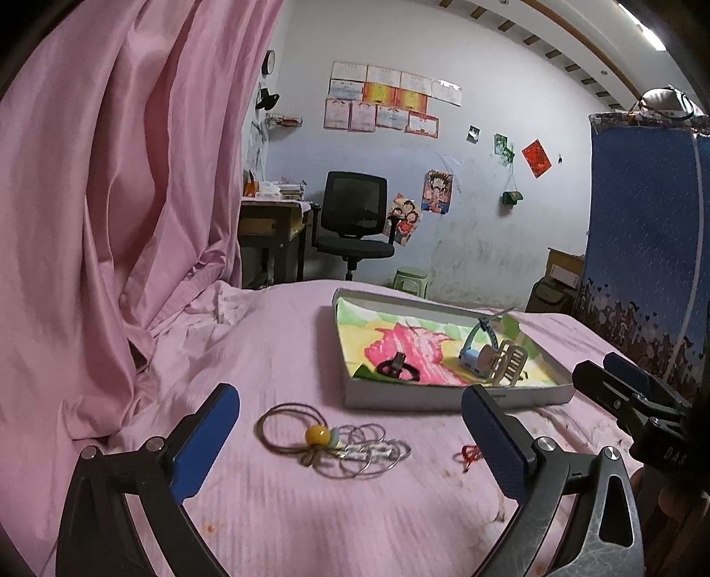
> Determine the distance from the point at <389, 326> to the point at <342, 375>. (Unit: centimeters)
Best guess: 17.7 cm.
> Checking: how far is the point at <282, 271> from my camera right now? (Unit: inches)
Estimated at 40.2 in.
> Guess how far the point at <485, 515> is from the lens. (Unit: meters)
0.125 m.
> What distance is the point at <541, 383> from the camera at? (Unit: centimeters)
Depth: 32.5 cm.
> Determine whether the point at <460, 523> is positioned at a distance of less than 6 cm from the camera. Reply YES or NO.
NO
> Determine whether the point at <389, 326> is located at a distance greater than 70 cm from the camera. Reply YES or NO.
NO
